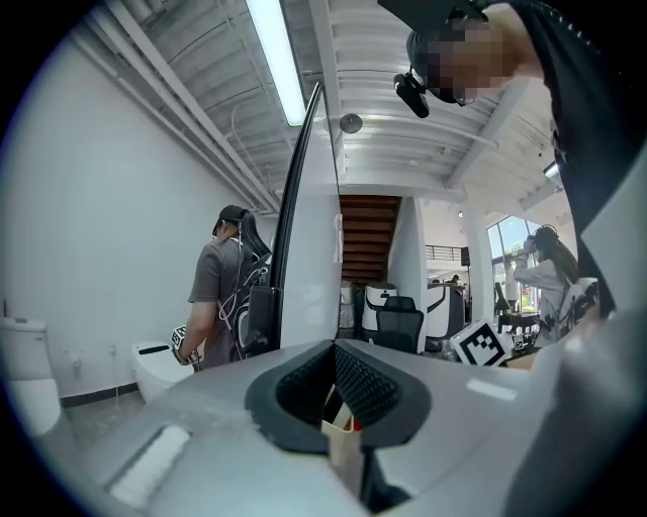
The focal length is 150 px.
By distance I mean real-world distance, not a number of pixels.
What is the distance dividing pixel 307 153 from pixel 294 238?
16.8cm

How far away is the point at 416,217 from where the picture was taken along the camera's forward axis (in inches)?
79.93

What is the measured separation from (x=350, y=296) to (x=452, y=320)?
5.473 feet

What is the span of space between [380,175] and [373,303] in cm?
199.4

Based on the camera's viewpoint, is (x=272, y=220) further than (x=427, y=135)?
Yes

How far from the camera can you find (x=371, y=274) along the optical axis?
11.491 ft

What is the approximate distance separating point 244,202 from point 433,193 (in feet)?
9.921

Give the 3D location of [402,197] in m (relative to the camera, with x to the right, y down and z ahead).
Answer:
(1.238, -1.049, 2.243)

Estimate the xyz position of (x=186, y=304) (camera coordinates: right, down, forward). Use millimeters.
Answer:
(-1633, 503, 1371)

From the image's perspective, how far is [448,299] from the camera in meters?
1.864

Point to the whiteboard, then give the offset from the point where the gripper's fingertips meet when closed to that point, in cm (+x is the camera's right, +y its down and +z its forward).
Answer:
(308, 273), offset (-4.6, -2.9, 20.7)

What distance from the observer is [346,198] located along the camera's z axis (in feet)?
7.779

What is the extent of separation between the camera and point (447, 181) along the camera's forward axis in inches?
71.11

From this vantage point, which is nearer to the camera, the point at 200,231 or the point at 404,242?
the point at 200,231

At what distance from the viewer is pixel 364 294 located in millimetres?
2770

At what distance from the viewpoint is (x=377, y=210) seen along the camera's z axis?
2532mm

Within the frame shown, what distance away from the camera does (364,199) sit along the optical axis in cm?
233.6

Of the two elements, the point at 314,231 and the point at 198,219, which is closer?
the point at 314,231
